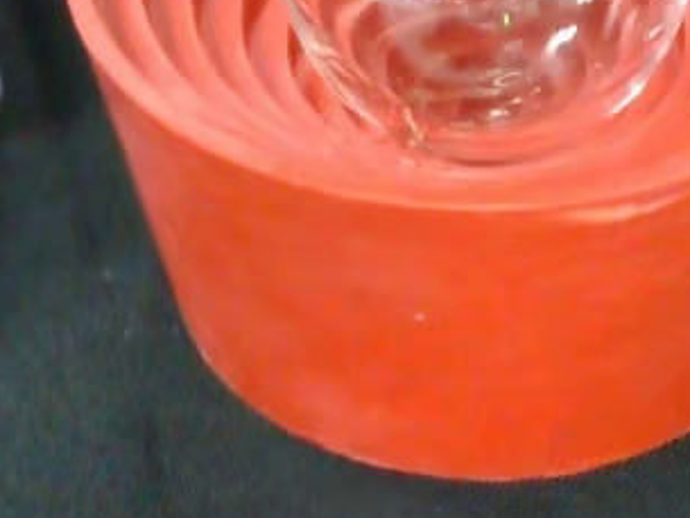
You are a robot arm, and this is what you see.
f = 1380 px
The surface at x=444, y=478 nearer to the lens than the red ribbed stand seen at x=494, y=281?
No
